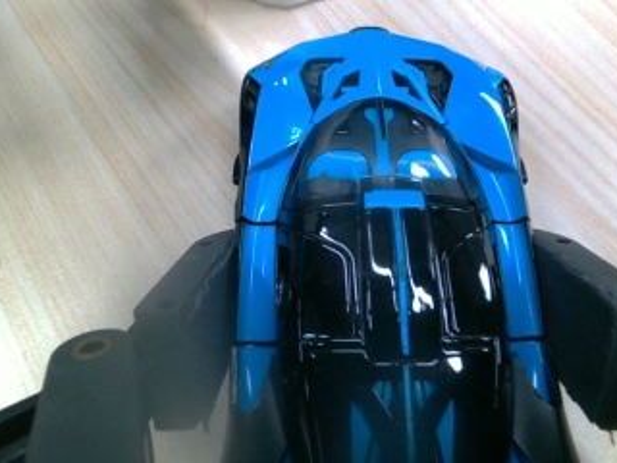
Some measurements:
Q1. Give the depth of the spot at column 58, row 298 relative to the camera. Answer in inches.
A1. 4.4 inches

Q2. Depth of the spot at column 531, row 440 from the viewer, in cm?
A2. 6.1 centimetres

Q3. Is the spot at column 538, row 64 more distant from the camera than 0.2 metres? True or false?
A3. false

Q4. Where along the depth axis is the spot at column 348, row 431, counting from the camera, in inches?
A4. 2.5 inches

